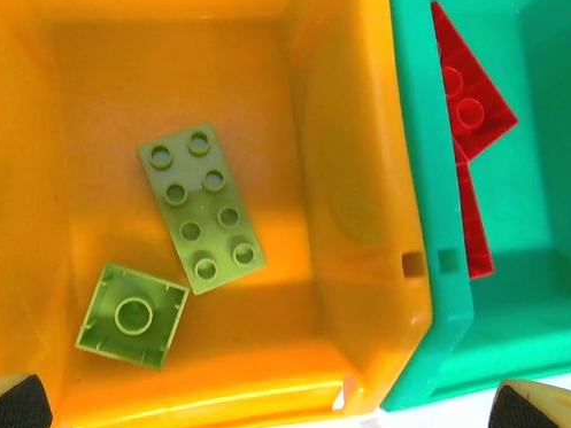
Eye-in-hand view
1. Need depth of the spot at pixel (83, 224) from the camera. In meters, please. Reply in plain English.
The spot at pixel (83, 224) appears at a camera distance of 0.178 m.
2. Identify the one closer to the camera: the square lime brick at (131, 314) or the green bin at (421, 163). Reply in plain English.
Of the square lime brick at (131, 314) and the green bin at (421, 163), the lower depth value goes to the green bin.
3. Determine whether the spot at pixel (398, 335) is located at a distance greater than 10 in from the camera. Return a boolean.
false
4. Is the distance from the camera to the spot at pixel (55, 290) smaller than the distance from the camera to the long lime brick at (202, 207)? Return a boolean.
true
